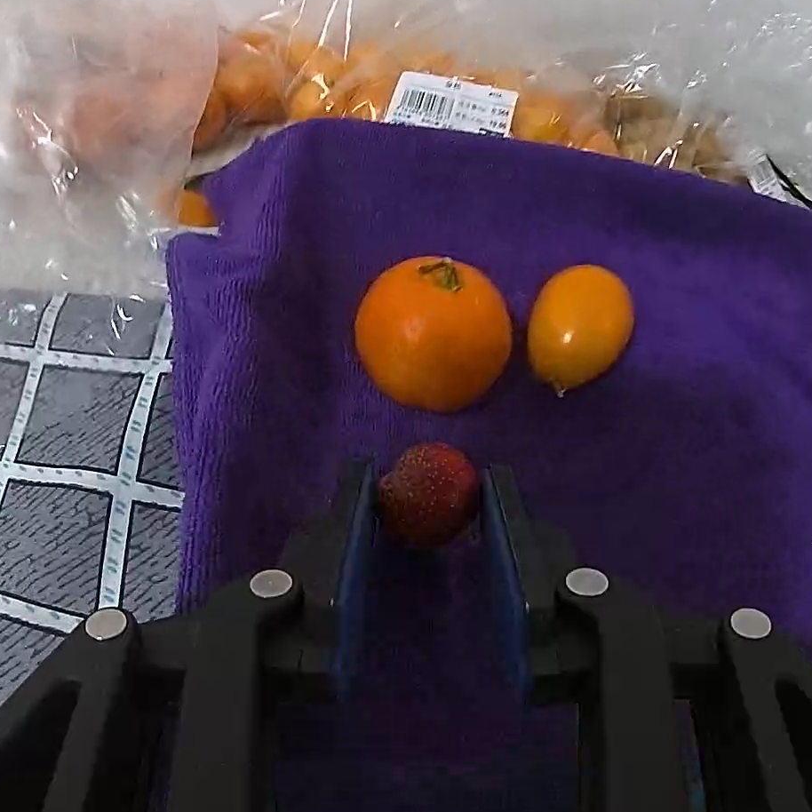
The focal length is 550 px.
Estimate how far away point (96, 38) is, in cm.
18.3
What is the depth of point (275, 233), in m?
0.15
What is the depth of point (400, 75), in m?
0.24
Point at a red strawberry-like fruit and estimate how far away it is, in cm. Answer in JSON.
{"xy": [426, 499], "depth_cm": 11.0}
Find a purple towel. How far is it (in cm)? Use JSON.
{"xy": [728, 471], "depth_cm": 15.5}
